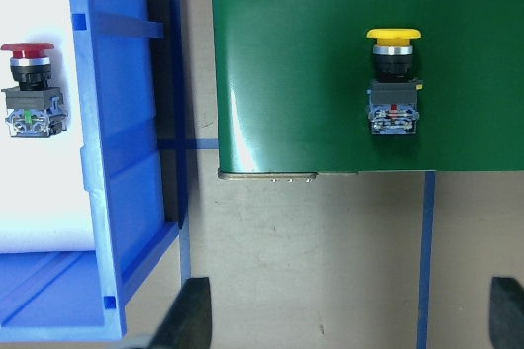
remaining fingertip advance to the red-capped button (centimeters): 21
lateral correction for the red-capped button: left
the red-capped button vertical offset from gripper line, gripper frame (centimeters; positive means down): -9
